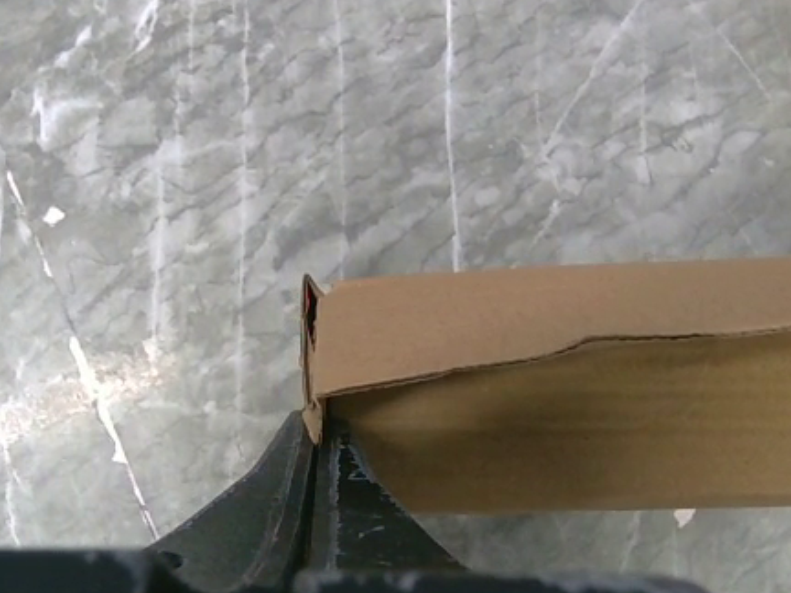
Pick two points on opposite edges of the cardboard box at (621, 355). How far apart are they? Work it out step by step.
Actual size ~ 5.4 cm
Endpoints: (620, 265), (625, 507)
Apparent size = sqrt((625 - 620)**2 + (507 - 265)**2) = 242 px
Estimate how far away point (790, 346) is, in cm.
14.3
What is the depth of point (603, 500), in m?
0.158
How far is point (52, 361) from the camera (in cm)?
23.9
